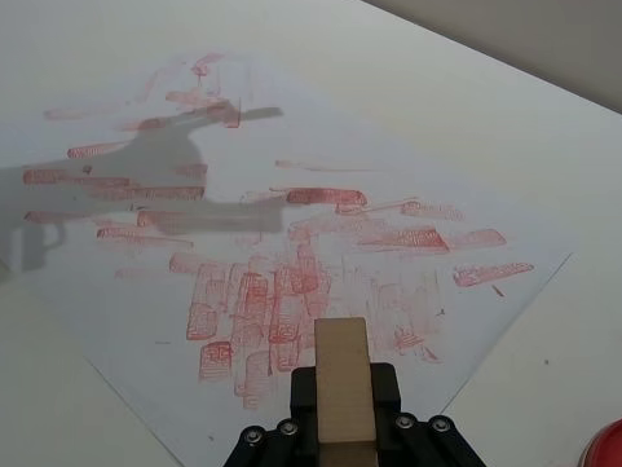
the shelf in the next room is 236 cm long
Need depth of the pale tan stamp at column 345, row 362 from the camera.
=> 15.6 cm
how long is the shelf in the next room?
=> 236 cm
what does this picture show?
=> a gripper holding a wooden block above white paper with lots of red smeared marks on it.
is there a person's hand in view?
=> no, there isn't
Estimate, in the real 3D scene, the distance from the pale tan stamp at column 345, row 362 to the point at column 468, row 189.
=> 15.5 cm
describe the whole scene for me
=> a black gripper is holding a tan wooden block over a sheet of white paper covered in smeared red marks. the paper lies on a white surface, and a grey shadow that looks like a robot arm falls across its left side. part of a round red object pokes in at the bottom right corner.
